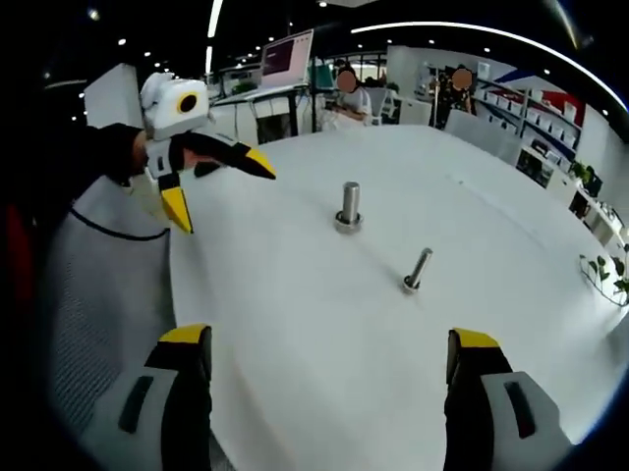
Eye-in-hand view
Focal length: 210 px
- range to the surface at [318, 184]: 14.6 inches
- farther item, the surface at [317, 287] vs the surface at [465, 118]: the surface at [465, 118]
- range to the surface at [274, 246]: 10.0 inches
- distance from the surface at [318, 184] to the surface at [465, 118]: 39.5 inches
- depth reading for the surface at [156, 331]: 6.8 inches
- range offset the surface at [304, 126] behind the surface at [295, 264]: 63.0 inches
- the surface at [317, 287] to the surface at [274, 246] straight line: 3.2 inches
